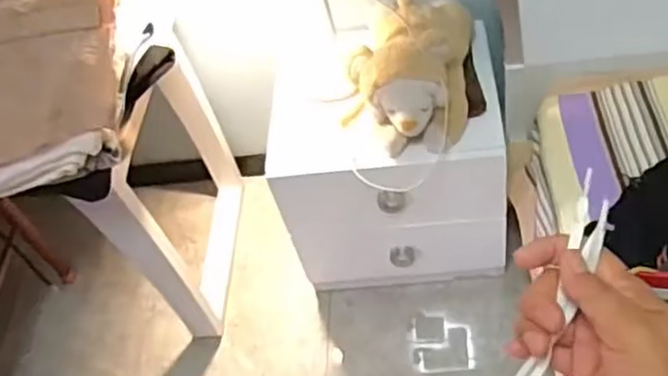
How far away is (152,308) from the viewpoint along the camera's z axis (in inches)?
67.24

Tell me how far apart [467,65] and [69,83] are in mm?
729

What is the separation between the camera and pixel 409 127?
1.229 m

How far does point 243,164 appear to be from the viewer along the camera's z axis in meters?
1.862

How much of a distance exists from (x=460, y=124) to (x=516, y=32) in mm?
235

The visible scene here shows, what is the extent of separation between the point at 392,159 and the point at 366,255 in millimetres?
292

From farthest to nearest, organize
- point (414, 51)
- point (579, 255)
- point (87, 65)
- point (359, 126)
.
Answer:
point (359, 126), point (414, 51), point (87, 65), point (579, 255)

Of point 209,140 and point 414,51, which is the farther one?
point 209,140

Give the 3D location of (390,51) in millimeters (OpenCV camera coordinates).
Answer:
(102, -243, 1183)

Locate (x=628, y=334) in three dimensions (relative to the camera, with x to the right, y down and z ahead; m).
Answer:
(0.151, 0.075, 0.336)

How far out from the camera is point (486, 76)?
1372mm

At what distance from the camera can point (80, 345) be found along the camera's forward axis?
67.21 inches

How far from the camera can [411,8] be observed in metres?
1.355

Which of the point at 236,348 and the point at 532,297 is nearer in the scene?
the point at 532,297

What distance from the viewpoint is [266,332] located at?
5.378 ft

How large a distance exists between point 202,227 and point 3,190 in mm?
878

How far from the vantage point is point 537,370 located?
0.403m

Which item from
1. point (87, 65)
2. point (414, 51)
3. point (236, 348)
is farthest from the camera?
point (236, 348)

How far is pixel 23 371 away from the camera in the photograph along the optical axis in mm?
1690

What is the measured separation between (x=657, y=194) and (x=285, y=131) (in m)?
0.704

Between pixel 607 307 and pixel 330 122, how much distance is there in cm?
101.4

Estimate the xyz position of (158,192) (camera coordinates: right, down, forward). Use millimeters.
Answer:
(-444, 7, 1836)

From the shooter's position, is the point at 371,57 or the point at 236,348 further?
the point at 236,348
